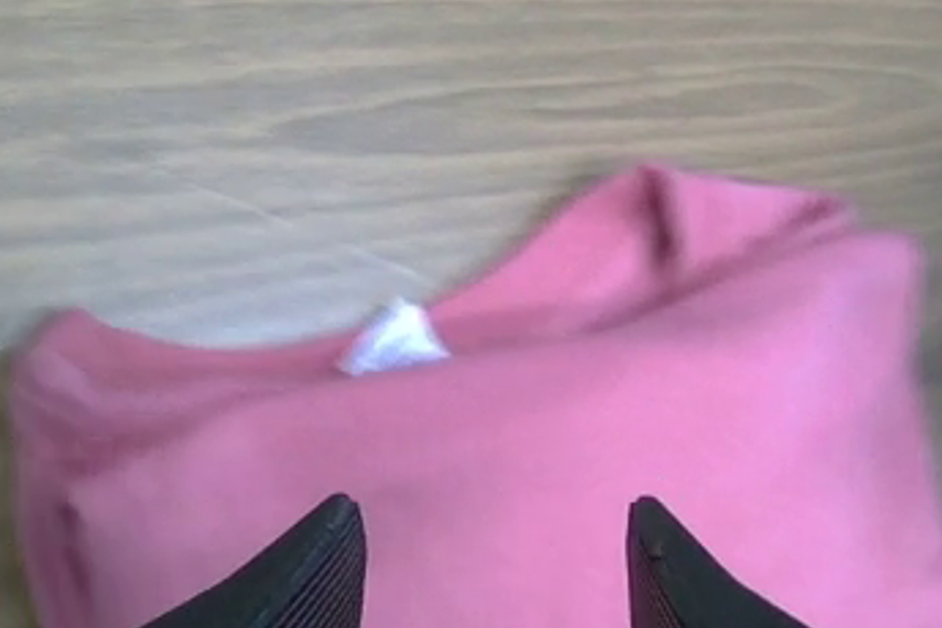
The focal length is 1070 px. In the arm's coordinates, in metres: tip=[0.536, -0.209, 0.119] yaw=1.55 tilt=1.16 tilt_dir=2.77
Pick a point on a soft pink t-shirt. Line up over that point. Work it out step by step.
Soft pink t-shirt: pixel (700, 337)
Going straight down, the gripper lands at: (235, 534)
Gap right in the picture ~ 0.114 m
Gap up in the picture ~ 0.052 m
Picture right, in the arm's axes = (cos(yaw), sin(yaw)) = (cos(1.55), sin(1.55)) = (0.021, 1.000)
Picture up, in the arm's axes = (-sin(yaw), cos(yaw)) = (-1.000, 0.021)
Move = gap right * picture right + gap up * picture up = 0.114 * (0.021, 1.000) + 0.052 * (-1.000, 0.021) = (-0.050, 0.115) m
Goal = tip + move = (0.536, -0.209) + (-0.050, 0.115) = (0.486, -0.094) m
Length of the move = sqrt((-0.050)**2 + 0.115**2) = 0.125 m
Lined up before moving (within 0.02 m)? 0.125 >= 0.02, so no
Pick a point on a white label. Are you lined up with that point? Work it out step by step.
White label: pixel (402, 337)
Going straight down, the gripper lands at: (235, 534)
Gap right in the picture ~ 0.031 m
Gap up in the picture ~ 0.044 m
Picture right, in the arm's axes = (cos(yaw), sin(yaw)) = (cos(1.55), sin(1.55)) = (0.021, 1.000)
Picture up, in the arm's axes = (-sin(yaw), cos(yaw)) = (-1.000, 0.021)
Move = gap right * picture right + gap up * picture up = 0.031 * (0.021, 1.000) + 0.044 * (-1.000, 0.021) = (-0.043, 0.032) m
Goal = tip + move = (0.536, -0.209) + (-0.043, 0.032) = (0.493, -0.177) m
Length of the move = sqrt((-0.043)**2 + 0.032**2) = 0.054 m
Lined up (within 0.02 m)? 0.054 >= 0.02, so no
